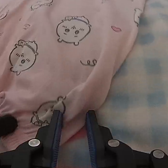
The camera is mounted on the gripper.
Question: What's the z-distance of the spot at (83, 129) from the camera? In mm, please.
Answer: 101 millimeters.

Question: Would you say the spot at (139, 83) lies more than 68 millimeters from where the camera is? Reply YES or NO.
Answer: YES.

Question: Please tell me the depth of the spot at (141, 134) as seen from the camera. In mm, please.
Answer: 89 millimeters.

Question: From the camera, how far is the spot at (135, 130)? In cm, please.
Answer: 9.1 centimeters.

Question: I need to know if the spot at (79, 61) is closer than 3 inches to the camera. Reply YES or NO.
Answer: NO.

